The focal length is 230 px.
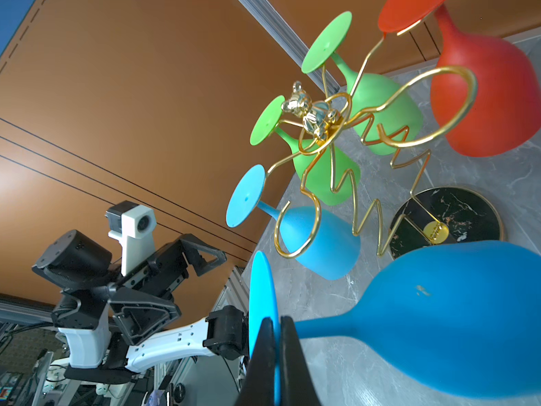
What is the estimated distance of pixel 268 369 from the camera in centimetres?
6.8

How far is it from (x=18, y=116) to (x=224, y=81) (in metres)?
0.501

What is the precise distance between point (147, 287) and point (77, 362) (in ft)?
0.927

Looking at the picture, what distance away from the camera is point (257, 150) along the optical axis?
0.807 meters

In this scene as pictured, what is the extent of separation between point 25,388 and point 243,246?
0.654 meters

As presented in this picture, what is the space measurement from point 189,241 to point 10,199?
1.808ft

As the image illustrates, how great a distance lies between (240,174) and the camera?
2.620 feet

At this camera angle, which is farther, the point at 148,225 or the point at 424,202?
the point at 424,202

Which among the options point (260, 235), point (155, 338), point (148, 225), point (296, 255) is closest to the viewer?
point (296, 255)

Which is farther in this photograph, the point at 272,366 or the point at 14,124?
the point at 14,124

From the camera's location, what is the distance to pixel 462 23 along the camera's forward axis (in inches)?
18.08

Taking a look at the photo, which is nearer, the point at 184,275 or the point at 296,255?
the point at 296,255

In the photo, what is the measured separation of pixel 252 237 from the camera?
86.7cm

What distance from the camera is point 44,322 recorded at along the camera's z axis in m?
0.631

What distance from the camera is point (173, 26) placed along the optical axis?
0.633 metres

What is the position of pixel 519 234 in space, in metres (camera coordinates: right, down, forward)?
(0.327, 0.039, 0.293)

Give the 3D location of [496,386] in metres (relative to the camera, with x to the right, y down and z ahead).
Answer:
(0.090, 0.068, 0.091)

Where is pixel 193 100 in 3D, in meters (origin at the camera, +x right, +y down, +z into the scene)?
(-0.230, -0.290, 0.692)

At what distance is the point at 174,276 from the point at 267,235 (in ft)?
1.463

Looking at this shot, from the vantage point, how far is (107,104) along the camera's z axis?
2.003 ft

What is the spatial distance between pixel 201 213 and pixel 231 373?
1.434 feet

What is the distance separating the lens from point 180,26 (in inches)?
25.17

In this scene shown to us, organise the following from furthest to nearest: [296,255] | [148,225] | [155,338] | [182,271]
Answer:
[155,338] > [182,271] > [148,225] > [296,255]
